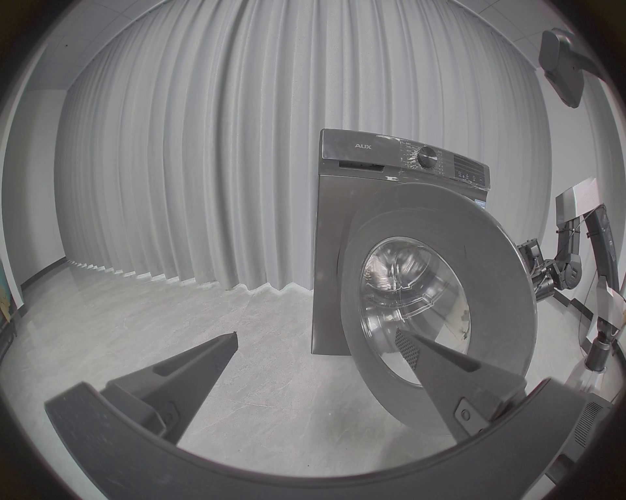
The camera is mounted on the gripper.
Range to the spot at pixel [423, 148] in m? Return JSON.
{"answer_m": 0.365}
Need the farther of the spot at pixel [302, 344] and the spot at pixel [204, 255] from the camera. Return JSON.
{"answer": "spot at pixel [204, 255]"}
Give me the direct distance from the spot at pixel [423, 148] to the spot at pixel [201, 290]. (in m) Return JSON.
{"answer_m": 1.408}
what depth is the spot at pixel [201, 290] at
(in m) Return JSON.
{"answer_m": 1.056}
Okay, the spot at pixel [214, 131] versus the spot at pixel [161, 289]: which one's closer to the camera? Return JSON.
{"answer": "spot at pixel [214, 131]"}
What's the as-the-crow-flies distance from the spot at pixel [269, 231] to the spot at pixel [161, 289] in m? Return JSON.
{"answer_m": 0.963}
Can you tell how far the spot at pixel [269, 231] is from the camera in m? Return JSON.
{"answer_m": 1.007}
